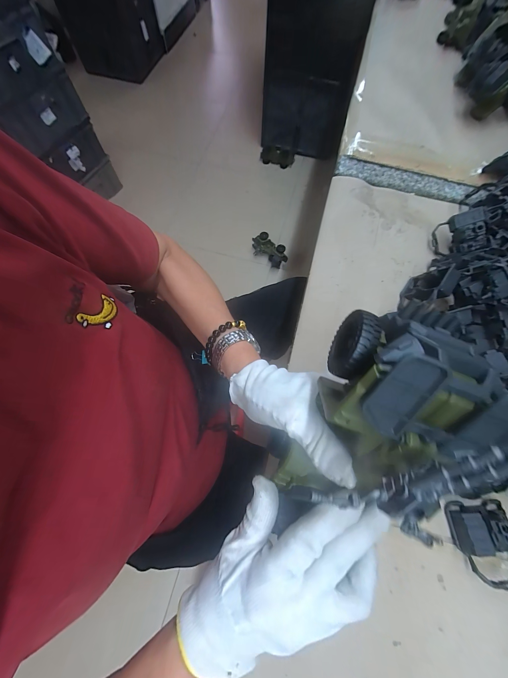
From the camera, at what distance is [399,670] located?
24.6 cm

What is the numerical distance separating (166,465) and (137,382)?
0.09 metres

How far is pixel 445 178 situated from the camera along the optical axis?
0.48m

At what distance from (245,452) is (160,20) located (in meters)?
2.22

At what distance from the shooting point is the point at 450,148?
1.675ft

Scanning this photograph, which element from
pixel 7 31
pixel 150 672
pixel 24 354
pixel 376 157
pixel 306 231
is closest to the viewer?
pixel 24 354

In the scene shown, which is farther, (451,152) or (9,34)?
(9,34)

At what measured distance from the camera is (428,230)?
44.4 centimetres

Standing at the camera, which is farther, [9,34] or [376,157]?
[9,34]

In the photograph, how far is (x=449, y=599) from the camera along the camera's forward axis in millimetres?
268

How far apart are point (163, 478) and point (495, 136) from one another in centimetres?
84.9

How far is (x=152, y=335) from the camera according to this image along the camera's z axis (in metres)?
0.26

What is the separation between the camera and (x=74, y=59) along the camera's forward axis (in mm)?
1436

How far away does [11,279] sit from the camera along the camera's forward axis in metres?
0.14

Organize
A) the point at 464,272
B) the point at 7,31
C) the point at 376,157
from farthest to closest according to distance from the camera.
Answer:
the point at 7,31 > the point at 376,157 > the point at 464,272

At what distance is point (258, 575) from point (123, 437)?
0.14 metres

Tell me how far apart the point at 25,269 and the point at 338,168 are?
1.782 ft

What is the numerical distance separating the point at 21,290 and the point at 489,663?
0.54 m

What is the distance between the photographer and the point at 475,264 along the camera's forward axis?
1.180 feet

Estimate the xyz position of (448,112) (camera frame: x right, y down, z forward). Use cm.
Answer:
(43.4, -50.7, 54.9)

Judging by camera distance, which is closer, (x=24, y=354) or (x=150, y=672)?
(x=24, y=354)

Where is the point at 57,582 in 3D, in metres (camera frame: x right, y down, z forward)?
(-0.123, 0.153, 0.154)

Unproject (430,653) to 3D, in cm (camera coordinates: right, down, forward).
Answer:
(18.0, 32.1, 25.1)
